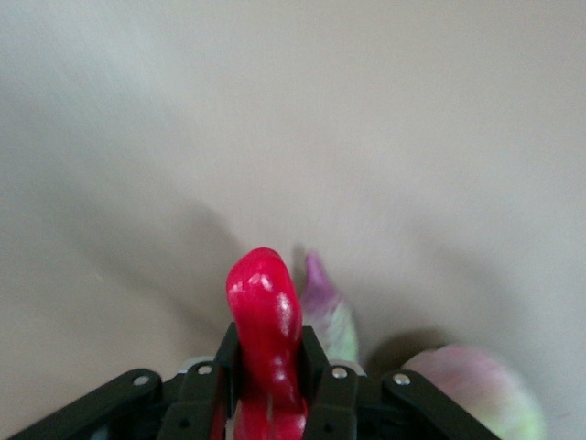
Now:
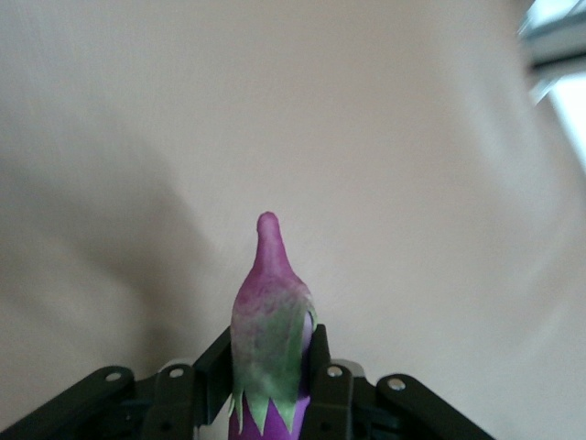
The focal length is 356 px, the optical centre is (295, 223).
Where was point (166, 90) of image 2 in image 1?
[250, 26]
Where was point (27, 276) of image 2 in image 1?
[155, 218]
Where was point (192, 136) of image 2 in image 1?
[281, 66]
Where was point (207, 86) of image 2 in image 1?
[288, 14]
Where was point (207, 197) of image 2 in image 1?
[303, 126]
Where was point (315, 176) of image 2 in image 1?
[415, 89]
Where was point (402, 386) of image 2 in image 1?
on the gripper
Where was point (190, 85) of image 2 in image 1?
[272, 17]
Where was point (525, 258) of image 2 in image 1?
out of view
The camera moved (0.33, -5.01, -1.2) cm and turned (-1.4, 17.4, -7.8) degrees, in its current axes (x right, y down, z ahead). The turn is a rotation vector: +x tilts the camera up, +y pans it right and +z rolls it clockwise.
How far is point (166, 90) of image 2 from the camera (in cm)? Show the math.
In image 1: (250, 26)
Lens distortion: small
With the camera's turn undone = (250, 26) rotated by (1.4, -17.4, 7.8) degrees = (163, -14)
Disparity in y = -14 - 90 = -104 px
Pixels from centre = -14 - 223 = -237 px
Depth = (focal length × move down - pixels from centre × move ahead) / disparity = (356 × (-5.01) - (-237) × (-1.2)) / (-104) = (-1783.56 - 284.4) / (-104) = -2067.96 / (-104) = 19.9 cm
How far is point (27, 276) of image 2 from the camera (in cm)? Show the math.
In image 1: (155, 218)
Lens distortion: small
With the camera's turn undone = (155, 218) rotated by (1.4, -17.4, 7.8) degrees = (11, 176)
Disparity in y = 176 - 276 = -100 px
Pixels from centre = 176 - 223 = -47 px
Depth = (focal length × move down - pixels from centre × move ahead) / disparity = (356 × (-5.01) - (-47) × (-1.2)) / (-100) = (-1783.56 - 56.4) / (-100) = -1839.96 / (-100) = 18.4 cm
